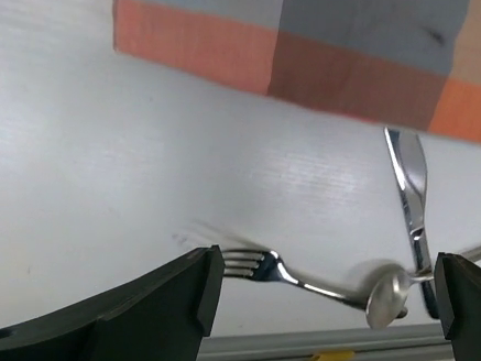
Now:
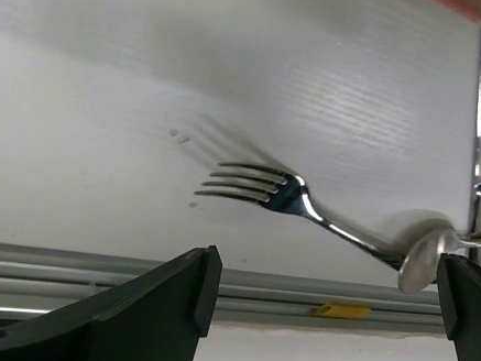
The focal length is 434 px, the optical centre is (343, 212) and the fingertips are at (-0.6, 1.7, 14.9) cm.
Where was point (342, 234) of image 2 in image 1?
[315, 291]
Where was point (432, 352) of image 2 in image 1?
out of view
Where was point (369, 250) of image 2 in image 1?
[339, 299]
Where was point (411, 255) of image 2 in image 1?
[372, 297]
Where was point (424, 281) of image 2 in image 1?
[389, 316]
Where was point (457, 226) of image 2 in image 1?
[406, 266]
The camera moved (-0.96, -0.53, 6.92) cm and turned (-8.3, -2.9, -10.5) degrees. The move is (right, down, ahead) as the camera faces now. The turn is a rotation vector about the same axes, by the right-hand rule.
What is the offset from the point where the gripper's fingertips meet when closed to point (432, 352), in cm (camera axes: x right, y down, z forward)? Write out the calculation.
Match in image 1: out of view, so can't triangulate
Depth ≈ 37.5 cm
Right of the camera = (x - centre x) × depth / focal length = (432 - 343) × 37.5 / 434 = 7.7 cm
Down from the camera = (y - centre y) × depth / focal length = (352 - 212) × 37.5 / 434 = 12.1 cm
From the fingertips = (right, down, depth) - fingertips = (7.7, 12.1, 37.5) - (-0.6, 1.7, 14.9) = (8.3, 10.4, 22.6) cm
Between the fingers? no
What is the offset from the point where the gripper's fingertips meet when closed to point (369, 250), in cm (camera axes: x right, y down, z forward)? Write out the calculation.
Match in image 1: (339, 299)
Lens distortion: small
With the camera's turn undone = (339, 299) rotated by (8.3, 2.9, 10.5) degrees = (351, 235)
Disparity in x = 351 - 369 = -18 px
Pixels from centre = 351 - 343 = 8 px
Depth = (focal length × move right - pixels from centre × move ahead) / disparity = (434 × (-0.96) - 8 × 6.92) / (-18) = (-416.64 - 55.36) / (-18) = -472 / (-18) = 26.2 cm
Right of the camera = (x - centre x) × depth / focal length = (369 - 343) × 26.2 / 434 = 1.6 cm
Down from the camera = (y - centre y) × depth / focal length = (250 - 212) × 26.2 / 434 = 2.3 cm
From the fingertips = (right, down, depth) - fingertips = (1.6, 2.3, 26.2) - (-0.6, 1.7, 14.9) = (2.2, 0.6, 11.3) cm
Between the fingers? no
